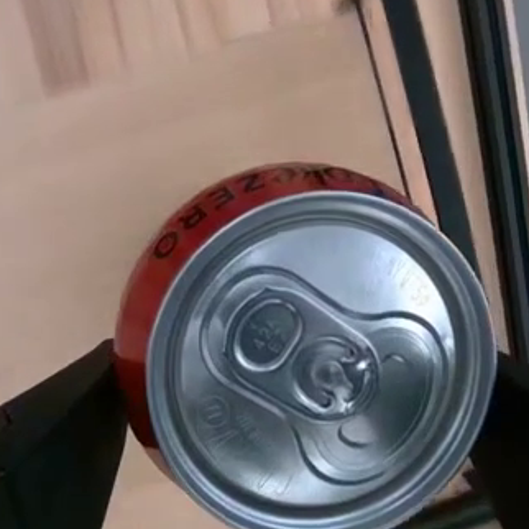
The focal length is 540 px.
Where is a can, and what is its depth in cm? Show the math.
Pixel: (304, 345)
Endpoints: (170, 219), (439, 488)
Span in pixels = √((439 − 170)² + (488 − 219)²) = 380 px
Physical span ≈ 6.2 cm
Distance = focal length × physical span ÷ span in pixels = 540 × 6.2 ÷ 380 = 8.8 cm
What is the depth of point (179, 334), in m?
0.079
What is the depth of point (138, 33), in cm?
32.2
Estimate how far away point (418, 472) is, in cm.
8.5
